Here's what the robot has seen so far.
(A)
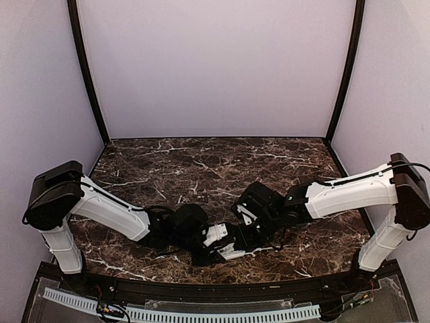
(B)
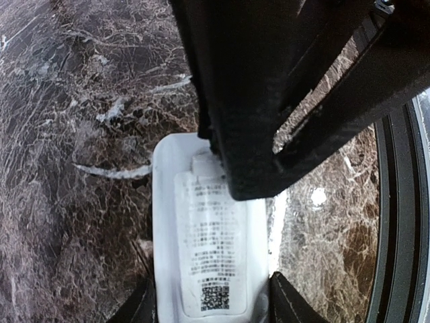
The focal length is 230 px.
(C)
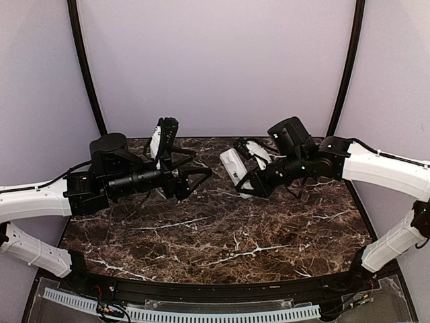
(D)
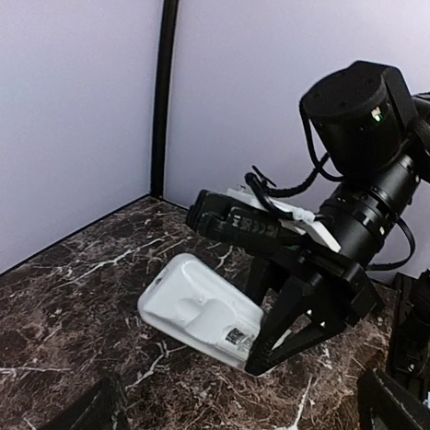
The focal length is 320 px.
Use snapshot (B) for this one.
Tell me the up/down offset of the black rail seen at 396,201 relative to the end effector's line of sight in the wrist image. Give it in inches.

up: 0.6

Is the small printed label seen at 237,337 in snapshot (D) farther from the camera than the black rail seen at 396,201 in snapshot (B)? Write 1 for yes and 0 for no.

1

